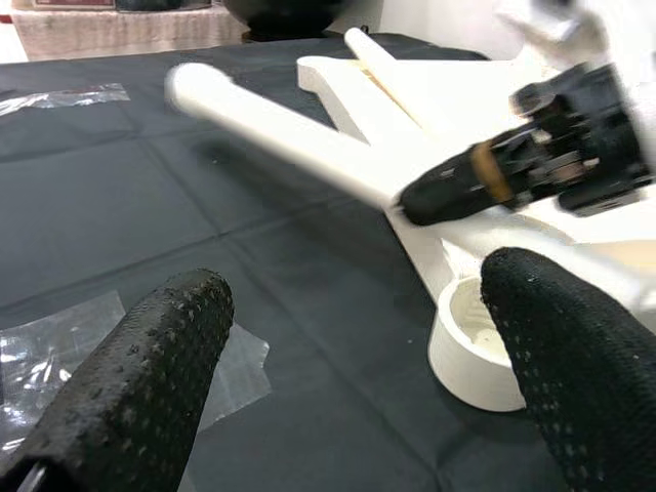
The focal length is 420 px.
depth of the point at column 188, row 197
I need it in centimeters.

About 30.9 centimeters.

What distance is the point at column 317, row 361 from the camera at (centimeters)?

About 20.3 centimeters.

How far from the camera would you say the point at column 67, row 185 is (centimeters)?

About 30.7 centimeters.

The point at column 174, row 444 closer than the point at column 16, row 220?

Yes.

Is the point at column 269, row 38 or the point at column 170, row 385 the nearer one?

The point at column 170, row 385.

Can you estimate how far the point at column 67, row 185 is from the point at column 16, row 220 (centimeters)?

About 4.9 centimeters.

